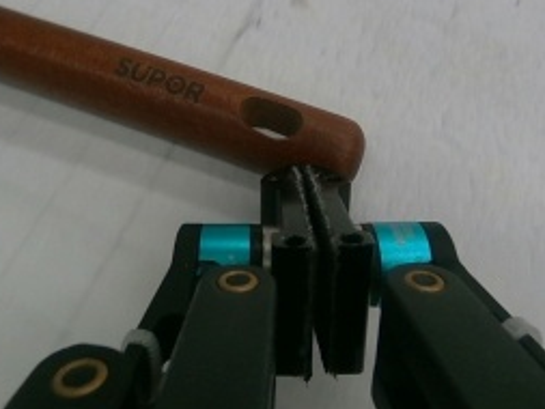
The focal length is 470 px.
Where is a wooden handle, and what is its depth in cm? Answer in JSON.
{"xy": [246, 125], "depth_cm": 9.6}
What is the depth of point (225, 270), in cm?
7.0
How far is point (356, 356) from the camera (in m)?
0.075
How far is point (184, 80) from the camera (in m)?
0.109
